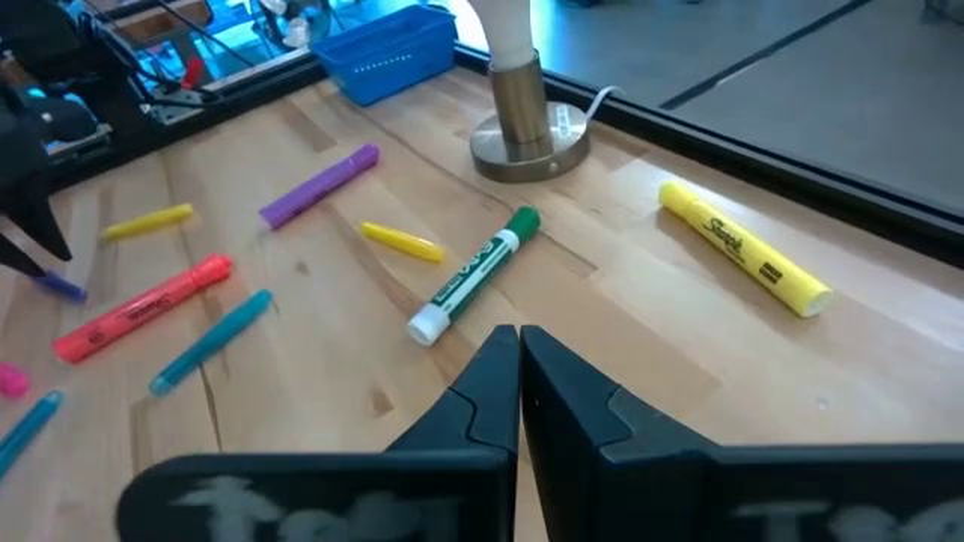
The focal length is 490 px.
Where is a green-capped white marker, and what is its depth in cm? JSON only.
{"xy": [475, 277], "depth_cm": 29.6}
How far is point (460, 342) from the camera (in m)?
0.281
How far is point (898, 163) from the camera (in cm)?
158.2
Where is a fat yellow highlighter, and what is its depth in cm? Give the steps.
Pixel: (747, 252)
Endpoints: (660, 189), (823, 308)
Apparent size = √((823 − 660)² + (308 − 189)²) = 202 px
Physical size ≈ 12.0 cm
Distance = focal length × physical size ÷ apparent size = 490 × 12.0 ÷ 202 = 29.1 cm
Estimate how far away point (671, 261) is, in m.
0.295
